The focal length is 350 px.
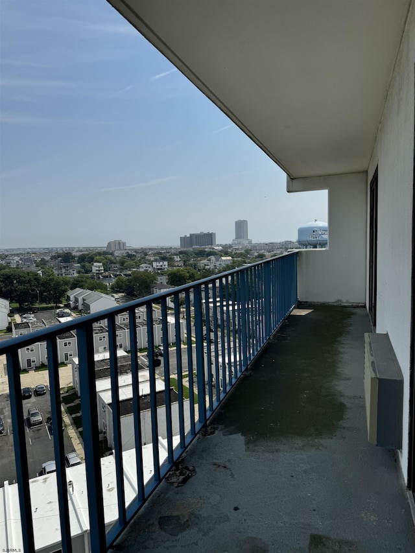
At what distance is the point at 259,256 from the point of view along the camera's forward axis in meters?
4.84

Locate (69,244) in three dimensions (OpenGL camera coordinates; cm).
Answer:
(-287, 66, -724)

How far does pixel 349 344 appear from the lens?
4082mm

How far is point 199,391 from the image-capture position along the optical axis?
2.16 m

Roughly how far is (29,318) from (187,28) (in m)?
1.94

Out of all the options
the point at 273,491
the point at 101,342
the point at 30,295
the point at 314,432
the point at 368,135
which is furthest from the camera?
the point at 368,135

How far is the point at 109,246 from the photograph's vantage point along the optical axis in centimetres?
719

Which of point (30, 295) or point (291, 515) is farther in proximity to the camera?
point (30, 295)

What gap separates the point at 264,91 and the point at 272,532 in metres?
3.11

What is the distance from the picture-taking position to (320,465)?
182cm

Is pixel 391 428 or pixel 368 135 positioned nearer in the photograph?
pixel 391 428

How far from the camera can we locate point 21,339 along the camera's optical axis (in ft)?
2.96

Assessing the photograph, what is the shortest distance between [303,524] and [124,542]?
717mm

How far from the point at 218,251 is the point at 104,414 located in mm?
5506

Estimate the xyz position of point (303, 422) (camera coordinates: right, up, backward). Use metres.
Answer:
(0.63, -0.96, -2.29)

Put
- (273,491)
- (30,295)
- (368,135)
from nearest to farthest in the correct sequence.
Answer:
(273,491) < (30,295) < (368,135)

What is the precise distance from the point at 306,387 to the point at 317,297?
4.25 metres

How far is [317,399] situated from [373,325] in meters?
2.54

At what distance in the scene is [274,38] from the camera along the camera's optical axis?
2.20 meters

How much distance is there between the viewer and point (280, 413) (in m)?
2.42

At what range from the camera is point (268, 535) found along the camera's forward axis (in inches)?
53.9

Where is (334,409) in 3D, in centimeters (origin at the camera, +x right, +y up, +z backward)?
(90, -95, -247)

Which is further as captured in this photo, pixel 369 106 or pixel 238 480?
pixel 369 106
